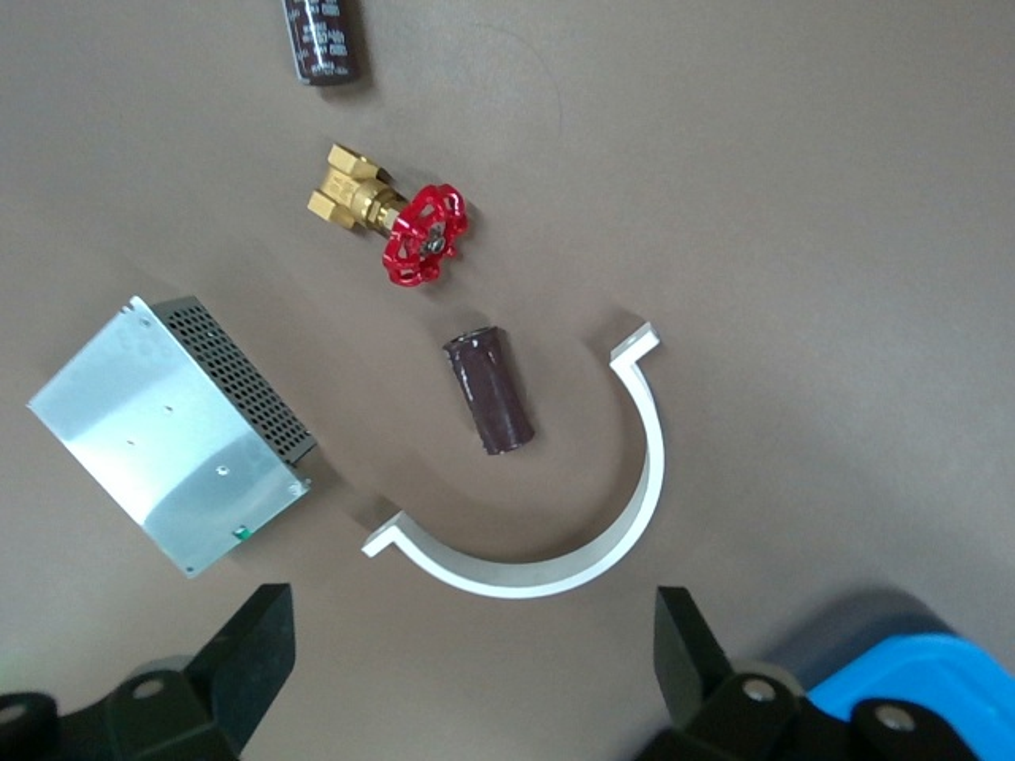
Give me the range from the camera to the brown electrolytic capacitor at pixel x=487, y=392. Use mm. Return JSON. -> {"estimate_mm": 308}
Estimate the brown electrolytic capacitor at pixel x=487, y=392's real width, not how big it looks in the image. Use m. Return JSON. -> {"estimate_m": 0.026}
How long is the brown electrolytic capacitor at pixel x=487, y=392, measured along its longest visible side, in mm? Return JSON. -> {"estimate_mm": 62}
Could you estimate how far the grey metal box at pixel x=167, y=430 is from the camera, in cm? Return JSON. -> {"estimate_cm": 32.2}
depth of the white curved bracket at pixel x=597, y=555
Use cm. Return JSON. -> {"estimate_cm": 33.4}
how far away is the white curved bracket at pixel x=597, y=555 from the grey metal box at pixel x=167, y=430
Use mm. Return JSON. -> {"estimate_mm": 238}
